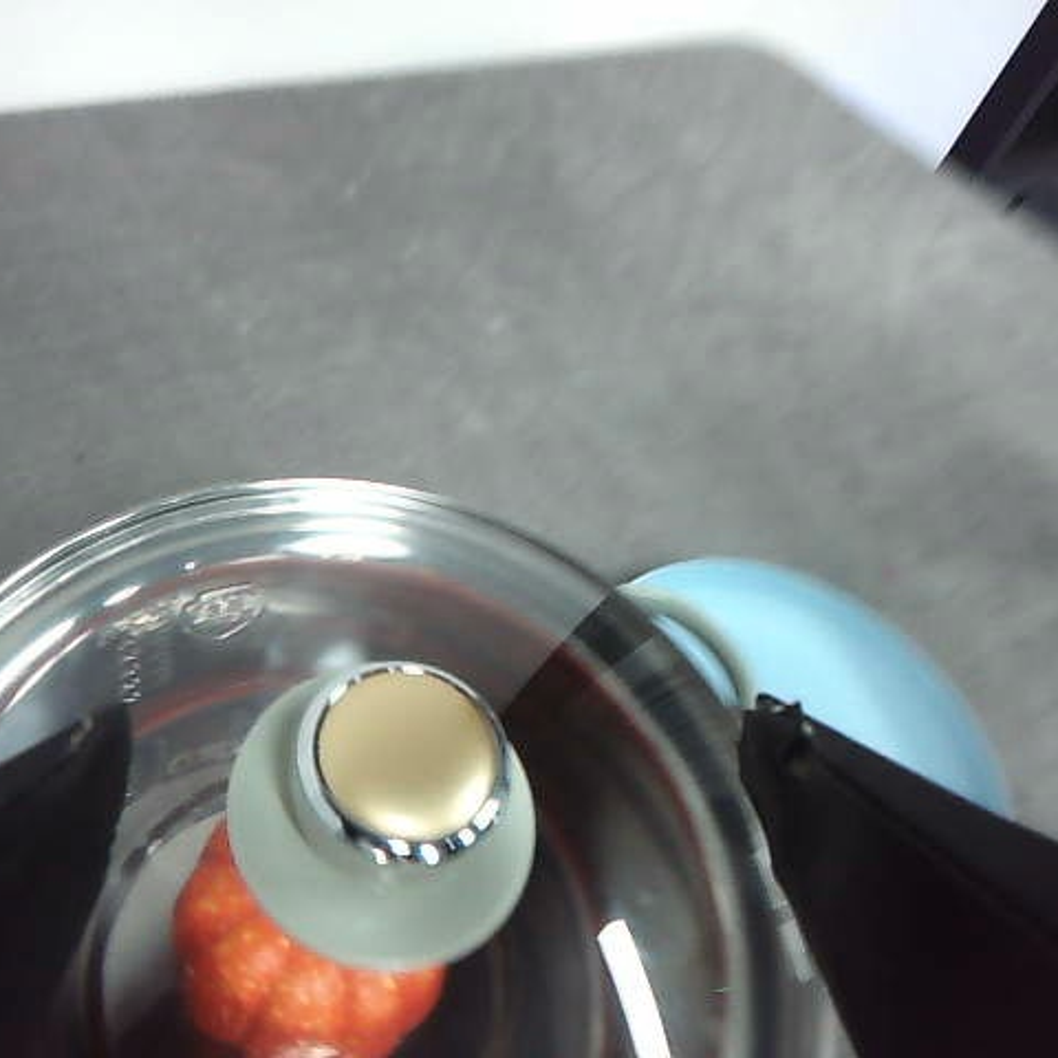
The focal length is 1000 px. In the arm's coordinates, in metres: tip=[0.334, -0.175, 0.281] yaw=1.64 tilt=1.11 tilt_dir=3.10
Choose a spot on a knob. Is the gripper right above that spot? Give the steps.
Knob: at (384, 814)
Spot straight below the gripper: (319, 1036)
Error right in the image ≈ 0.005 m
Error up in the image ≈ 0.025 m
Image right, in the arm's axes = (cos(yaw), sin(yaw)) = (cos(1.64), sin(1.64)) = (-0.069, 0.998)
Image up, in the arm's axes = (-sin(yaw), cos(yaw)) = (-0.998, -0.069)
Move = error right × image right + error up × image up = 0.005 × (-0.069, 0.998) + 0.025 × (-0.998, -0.069) = (-0.025, 0.003) m
Target = tip + move = (0.334, -0.175) + (-0.025, 0.003) = (0.309, -0.172) m
Length of the move = √((-0.025)² + 0.003²) = 0.025 m
Lined up (within 0.02 m)? 0.025 ≥ 0.02, so no
